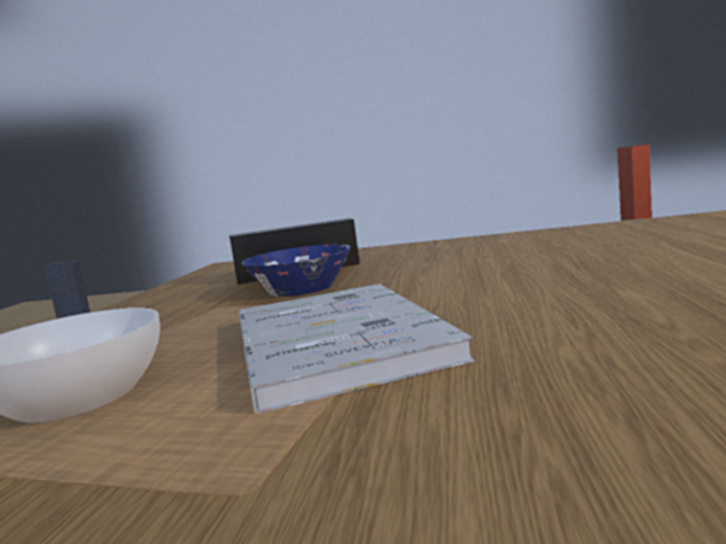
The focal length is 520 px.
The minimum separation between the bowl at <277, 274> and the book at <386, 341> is 2.7 inches.
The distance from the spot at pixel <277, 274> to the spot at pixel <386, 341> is 9.9 inches.
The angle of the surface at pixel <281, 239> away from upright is 0°.
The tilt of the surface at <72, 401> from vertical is 37°.
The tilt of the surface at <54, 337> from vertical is 14°.
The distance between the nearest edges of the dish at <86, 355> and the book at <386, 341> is 2.2 inches.
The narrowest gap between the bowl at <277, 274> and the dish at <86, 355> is 6.7 inches.
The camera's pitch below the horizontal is 10°.
